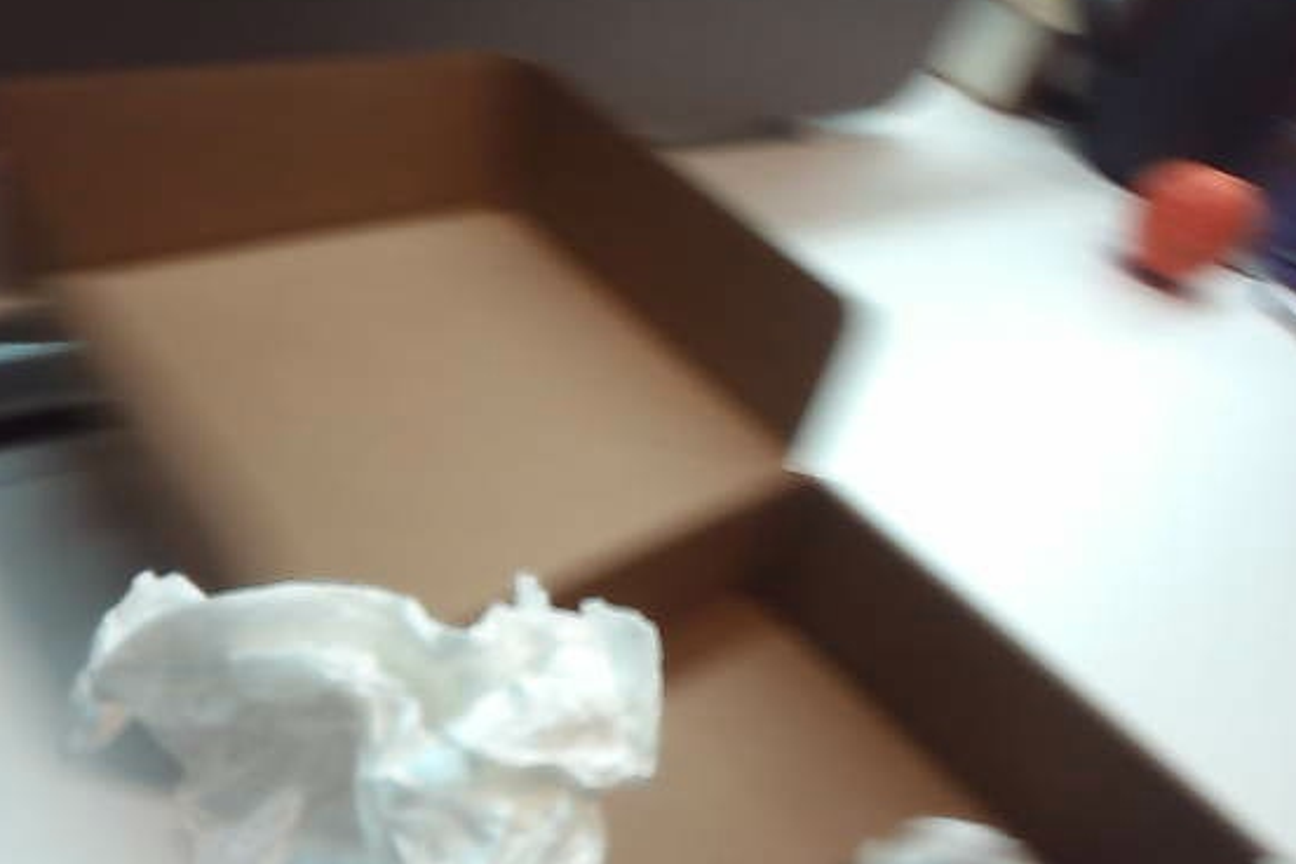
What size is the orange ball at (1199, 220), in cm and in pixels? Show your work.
Actual size: about 6.6 cm
Opposite edges: (1199, 165), (1199, 268)
Size in pixels = 268 - 165 = 103 px
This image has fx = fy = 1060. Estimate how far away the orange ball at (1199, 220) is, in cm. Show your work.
Depth = focal length * actual size / size in pixels = 1060 * 6.6 / 103 = 67.9 cm
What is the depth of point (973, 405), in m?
0.553
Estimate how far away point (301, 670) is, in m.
0.111
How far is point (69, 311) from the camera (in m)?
0.296
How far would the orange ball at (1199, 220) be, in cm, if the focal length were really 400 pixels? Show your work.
Depth = focal length * actual size / size in pixels = 400 * 6.6 / 103 = 25.6 cm
